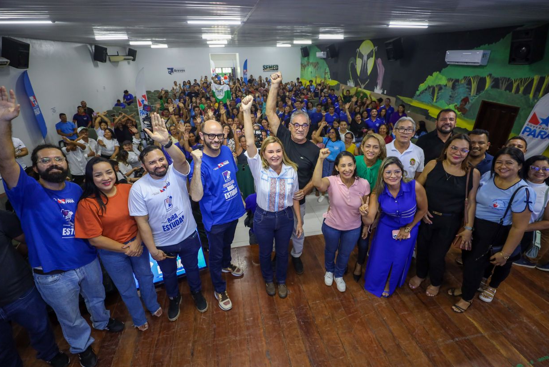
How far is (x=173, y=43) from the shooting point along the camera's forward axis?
36.6ft

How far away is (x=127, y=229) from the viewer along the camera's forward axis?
212 cm

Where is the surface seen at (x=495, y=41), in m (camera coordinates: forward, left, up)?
(5.71, -4.77, 3.06)

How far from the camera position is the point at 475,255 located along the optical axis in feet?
7.90

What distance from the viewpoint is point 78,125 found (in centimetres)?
830

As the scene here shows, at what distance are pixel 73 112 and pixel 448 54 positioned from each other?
37.8ft

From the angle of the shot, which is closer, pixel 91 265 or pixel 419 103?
pixel 91 265

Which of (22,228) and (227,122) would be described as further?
(227,122)

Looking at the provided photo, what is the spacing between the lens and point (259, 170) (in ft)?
7.86

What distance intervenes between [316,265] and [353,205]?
1172mm

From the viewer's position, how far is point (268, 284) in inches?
114

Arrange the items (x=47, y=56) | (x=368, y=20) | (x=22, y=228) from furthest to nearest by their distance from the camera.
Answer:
(x=47, y=56) → (x=368, y=20) → (x=22, y=228)

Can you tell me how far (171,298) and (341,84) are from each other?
14.0 metres

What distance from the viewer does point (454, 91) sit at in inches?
268

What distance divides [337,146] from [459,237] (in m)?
2.32

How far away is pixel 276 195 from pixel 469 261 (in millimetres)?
1912

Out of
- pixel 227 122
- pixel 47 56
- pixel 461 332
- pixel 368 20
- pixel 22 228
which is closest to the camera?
pixel 22 228

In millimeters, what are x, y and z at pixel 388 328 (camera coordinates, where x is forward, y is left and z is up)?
(2446, -1056, -1350)

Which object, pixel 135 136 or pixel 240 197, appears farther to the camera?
pixel 135 136

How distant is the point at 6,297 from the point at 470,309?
154 inches

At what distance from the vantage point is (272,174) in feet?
7.76

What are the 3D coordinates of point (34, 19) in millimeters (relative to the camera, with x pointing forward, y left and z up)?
(4287, 3824, 2606)

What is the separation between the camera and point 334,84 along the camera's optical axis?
15.0 metres
